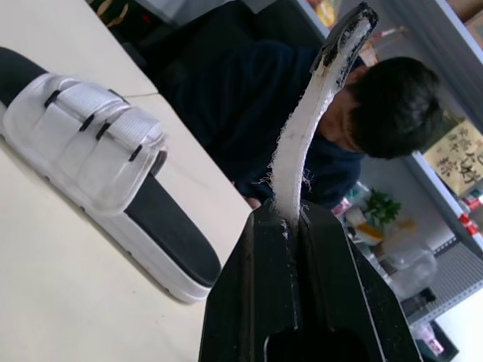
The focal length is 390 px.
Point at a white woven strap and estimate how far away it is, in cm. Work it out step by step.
Location: (96, 144)
Endpoints: (15, 99), (143, 177)
Size in pixels = √((143 − 15)² + (177 − 99)²) = 150 px
Actual size ≈ 10.3 cm
Depth = focal length × actual size / size in pixels = 390 × 10.3 / 150 = 26.8 cm
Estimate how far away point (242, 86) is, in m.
0.90
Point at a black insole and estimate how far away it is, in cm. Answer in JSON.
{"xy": [8, 72], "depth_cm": 29.2}
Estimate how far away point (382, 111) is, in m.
0.82
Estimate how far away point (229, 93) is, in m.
0.90
